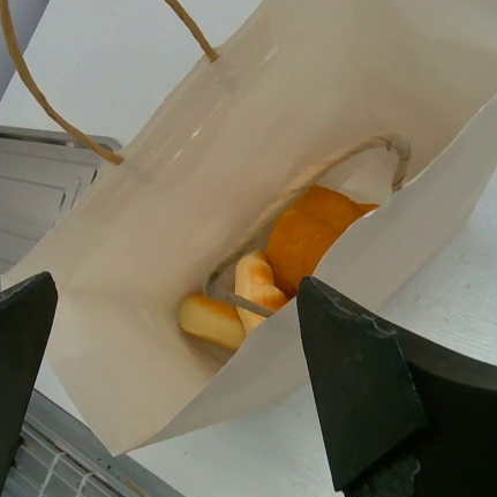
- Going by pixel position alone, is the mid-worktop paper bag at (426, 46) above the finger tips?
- Yes.
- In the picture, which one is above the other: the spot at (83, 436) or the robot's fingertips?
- The robot's fingertips appear above the spot at (83, 436) in the picture.
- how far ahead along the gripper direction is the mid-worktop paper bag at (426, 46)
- Estimated 171 mm.
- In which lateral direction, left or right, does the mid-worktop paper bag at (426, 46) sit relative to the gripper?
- Hmm, right.
